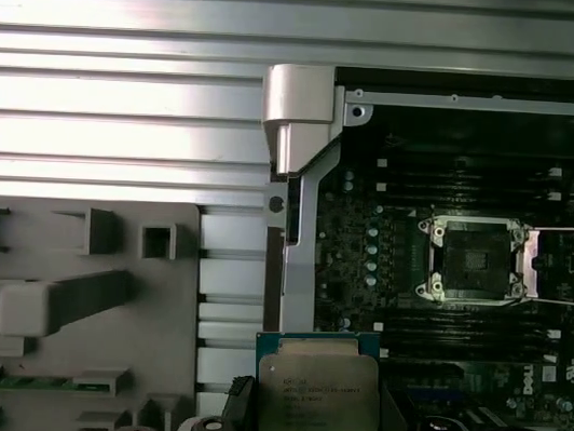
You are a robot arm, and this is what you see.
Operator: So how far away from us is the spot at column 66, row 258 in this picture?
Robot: Estimated at 37.9 cm.
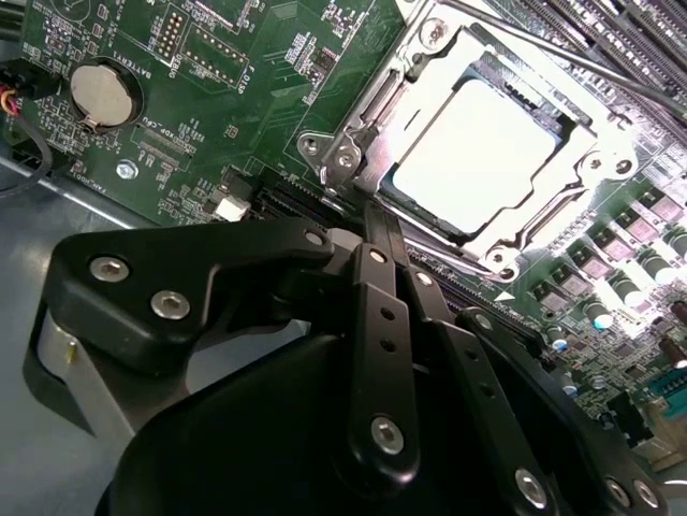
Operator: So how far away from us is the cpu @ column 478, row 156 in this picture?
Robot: Estimated at 14.1 cm.
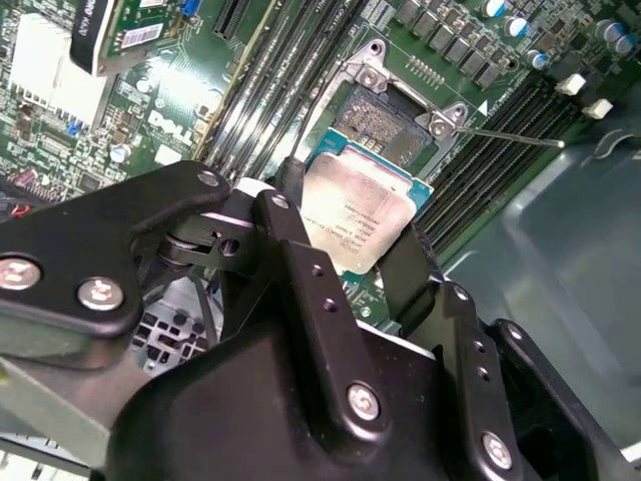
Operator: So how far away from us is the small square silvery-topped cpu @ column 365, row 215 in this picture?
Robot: Estimated at 15.2 cm.
